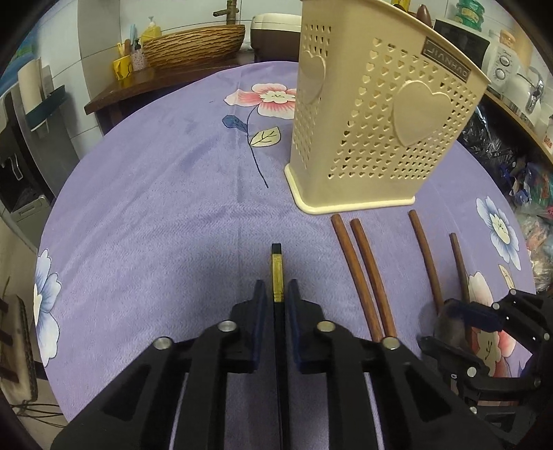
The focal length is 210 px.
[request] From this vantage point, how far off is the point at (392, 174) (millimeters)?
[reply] 142
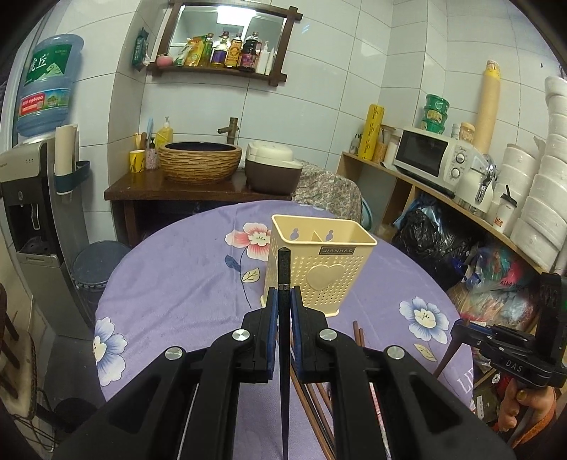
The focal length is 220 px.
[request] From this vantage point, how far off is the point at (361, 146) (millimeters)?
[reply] 1192
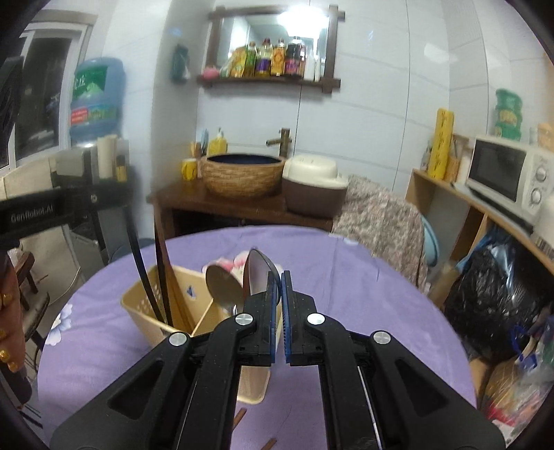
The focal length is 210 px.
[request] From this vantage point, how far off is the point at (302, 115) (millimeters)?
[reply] 992
